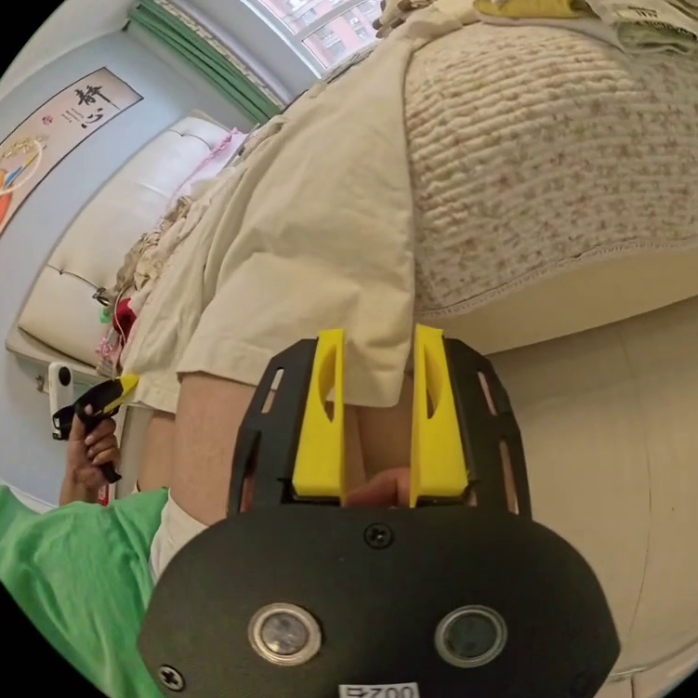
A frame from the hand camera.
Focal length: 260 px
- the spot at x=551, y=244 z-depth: 183 mm.
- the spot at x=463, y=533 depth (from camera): 43 mm.
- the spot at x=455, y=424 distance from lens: 72 mm.
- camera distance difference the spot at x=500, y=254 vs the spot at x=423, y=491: 140 mm.
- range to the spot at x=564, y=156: 117 mm.
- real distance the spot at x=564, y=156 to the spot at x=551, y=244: 87 mm.
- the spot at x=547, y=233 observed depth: 175 mm.
